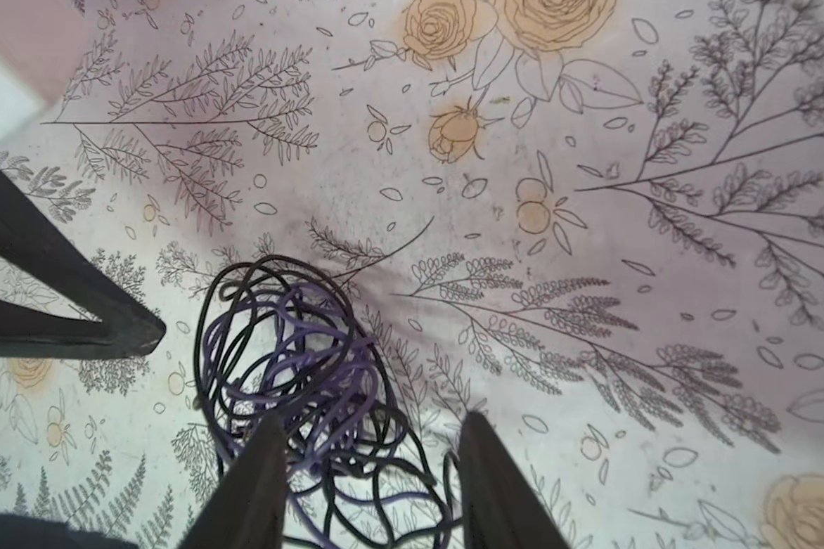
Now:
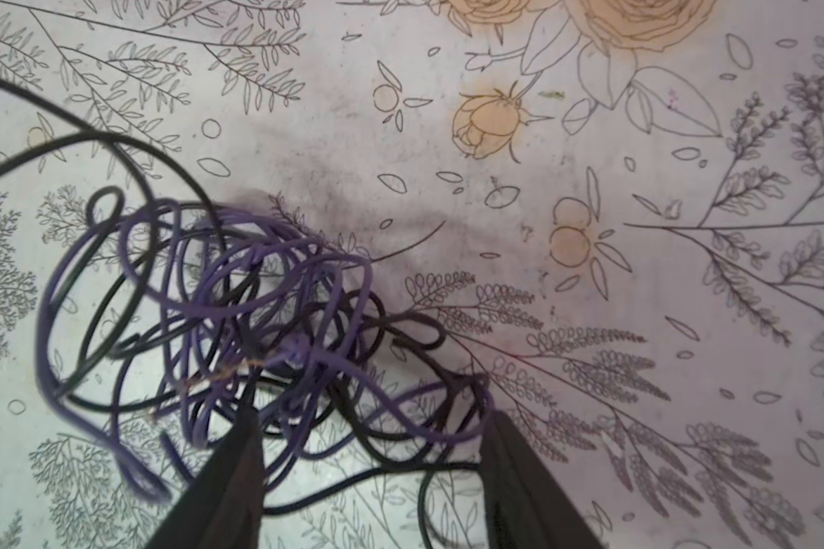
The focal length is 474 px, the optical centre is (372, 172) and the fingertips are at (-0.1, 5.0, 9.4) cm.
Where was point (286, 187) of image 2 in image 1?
[316, 213]
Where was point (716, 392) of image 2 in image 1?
[677, 316]
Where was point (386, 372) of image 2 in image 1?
[408, 342]
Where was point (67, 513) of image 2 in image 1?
[201, 482]
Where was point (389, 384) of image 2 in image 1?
[412, 351]
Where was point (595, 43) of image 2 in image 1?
[527, 53]
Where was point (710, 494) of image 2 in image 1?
[688, 405]
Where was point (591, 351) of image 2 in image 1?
[565, 298]
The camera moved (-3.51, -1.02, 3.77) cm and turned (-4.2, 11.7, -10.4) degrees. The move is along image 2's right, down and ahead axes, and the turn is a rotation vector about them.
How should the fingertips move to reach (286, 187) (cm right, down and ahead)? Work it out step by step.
Match in image 1: (316, 213)
Lens distortion: small
With the camera's turn undone = (316, 213) rotated by (4.2, -11.7, 10.4) degrees = (211, 159)
Shift in x = 211 − 286 = -75 px
Pixels from centre = 211 − 372 = -161 px
Depth = (focal length × move right − pixels from centre × move ahead) / shift = (474 × (-3.51) − (-161) × 3.77) / (-75) = (-1663.74 − (-606.97)) / (-75) = -1056.77 / (-75) = 14.1 cm
Right of the camera = (x − centre x) × depth / focal length = (286 − 372) × 14.1 / 474 = -2.6 cm
Down from the camera = (y − centre y) × depth / focal length = (187 − 172) × 14.1 / 474 = 0.4 cm
From the fingertips = (right, down, depth) − fingertips = (-2.6, 0.4, 14.1) − (-0.1, 5.0, 9.4) = (-2.5, -4.6, 4.7) cm
Between the fingers? no
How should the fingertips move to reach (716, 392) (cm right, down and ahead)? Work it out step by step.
Match in image 1: (677, 316)
Lens distortion: small
With the camera's turn undone = (677, 316) rotated by (4.2, -11.7, 10.4) degrees = (527, 306)
Shift in x = 527 − 716 = -189 px
Pixels from centre = 527 − 372 = 155 px
Depth = (focal length × move right − pixels from centre × move ahead) / shift = (474 × (-3.51) − 155 × 3.77) / (-189) = (-1663.74 − 584.35) / (-189) = -2248.09 / (-189) = 11.9 cm
Right of the camera ≈ 8.7 cm
Down from the camera ≈ 5.2 cm
From the fingertips = (right, down, depth) − fingertips = (8.7, 5.2, 11.9) − (-0.1, 5.0, 9.4) = (8.8, 0.2, 2.5) cm
Between the fingers? no
